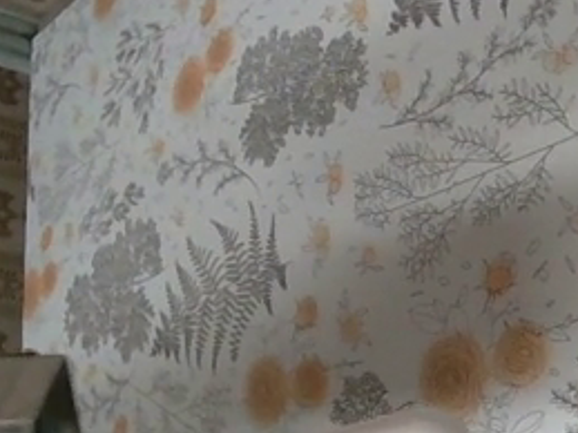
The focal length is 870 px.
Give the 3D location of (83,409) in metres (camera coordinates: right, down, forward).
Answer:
(-0.157, 0.151, 0.700)

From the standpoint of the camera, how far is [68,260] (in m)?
0.76

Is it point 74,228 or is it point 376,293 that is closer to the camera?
point 376,293

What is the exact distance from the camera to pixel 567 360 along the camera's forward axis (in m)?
0.36

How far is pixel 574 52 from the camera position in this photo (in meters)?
0.38

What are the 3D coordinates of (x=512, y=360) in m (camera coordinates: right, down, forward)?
(0.100, 0.065, 0.380)

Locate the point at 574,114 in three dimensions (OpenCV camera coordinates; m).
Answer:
(0.126, -0.045, 0.374)

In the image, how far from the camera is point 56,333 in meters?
0.76

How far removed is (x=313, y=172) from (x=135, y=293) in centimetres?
20.9

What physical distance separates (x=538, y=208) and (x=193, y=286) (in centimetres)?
28.5

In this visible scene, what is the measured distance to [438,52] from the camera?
449 mm

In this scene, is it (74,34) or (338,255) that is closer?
(338,255)

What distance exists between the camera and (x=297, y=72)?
1.787ft

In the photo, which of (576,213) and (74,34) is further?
(74,34)

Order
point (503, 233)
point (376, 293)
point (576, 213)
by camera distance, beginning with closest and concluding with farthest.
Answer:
1. point (576, 213)
2. point (503, 233)
3. point (376, 293)

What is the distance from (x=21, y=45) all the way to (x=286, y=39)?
47.9cm

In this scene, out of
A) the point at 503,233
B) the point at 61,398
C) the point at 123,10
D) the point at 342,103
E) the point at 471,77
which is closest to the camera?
the point at 61,398

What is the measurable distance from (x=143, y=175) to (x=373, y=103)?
250mm

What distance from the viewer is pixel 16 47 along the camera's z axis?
3.116 ft

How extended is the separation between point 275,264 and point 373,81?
12.5 centimetres

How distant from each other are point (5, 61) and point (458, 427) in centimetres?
81.0

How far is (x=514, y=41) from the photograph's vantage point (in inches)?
16.13

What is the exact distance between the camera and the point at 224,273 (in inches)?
22.60
